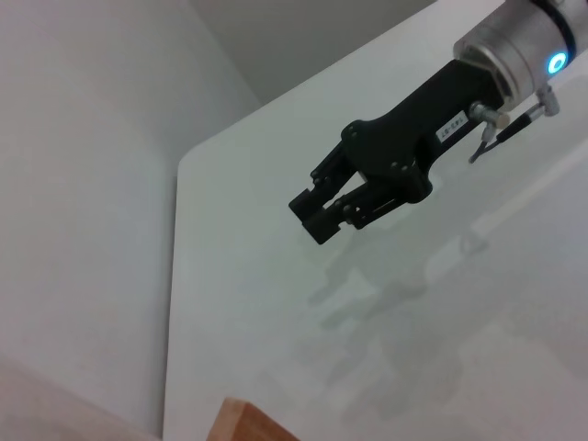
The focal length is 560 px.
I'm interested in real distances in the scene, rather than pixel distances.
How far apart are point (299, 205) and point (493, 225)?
14.4 centimetres

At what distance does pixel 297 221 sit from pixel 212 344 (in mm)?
124

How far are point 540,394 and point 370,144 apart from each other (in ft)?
0.528

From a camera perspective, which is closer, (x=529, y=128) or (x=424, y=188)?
(x=424, y=188)

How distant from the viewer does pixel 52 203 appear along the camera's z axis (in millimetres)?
451

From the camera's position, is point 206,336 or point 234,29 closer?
point 206,336

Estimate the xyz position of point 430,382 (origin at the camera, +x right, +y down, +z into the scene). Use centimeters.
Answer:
(8.5, 9.5, 33.5)

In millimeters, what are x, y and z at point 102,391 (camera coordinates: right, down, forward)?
(-136, 124, 415)

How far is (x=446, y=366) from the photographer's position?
0.335 m

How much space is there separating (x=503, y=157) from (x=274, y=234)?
7.63 inches

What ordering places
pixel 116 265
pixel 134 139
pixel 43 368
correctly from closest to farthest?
pixel 43 368 → pixel 116 265 → pixel 134 139

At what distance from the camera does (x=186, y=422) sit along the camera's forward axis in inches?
16.45

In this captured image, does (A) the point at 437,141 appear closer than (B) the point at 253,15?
Yes

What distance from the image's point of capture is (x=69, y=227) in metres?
0.458

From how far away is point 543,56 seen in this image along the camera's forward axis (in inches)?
11.83

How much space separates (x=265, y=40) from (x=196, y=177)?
442 mm

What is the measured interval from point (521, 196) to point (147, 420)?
32.5cm

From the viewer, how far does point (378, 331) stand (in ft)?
1.228

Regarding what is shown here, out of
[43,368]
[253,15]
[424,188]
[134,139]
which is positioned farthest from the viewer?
[253,15]

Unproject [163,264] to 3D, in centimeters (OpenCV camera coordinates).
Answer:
(-12.4, 4.1, 56.0)

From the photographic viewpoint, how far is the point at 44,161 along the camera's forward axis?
46.3 cm

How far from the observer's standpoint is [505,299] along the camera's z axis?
1.116 ft

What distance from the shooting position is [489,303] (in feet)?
1.129
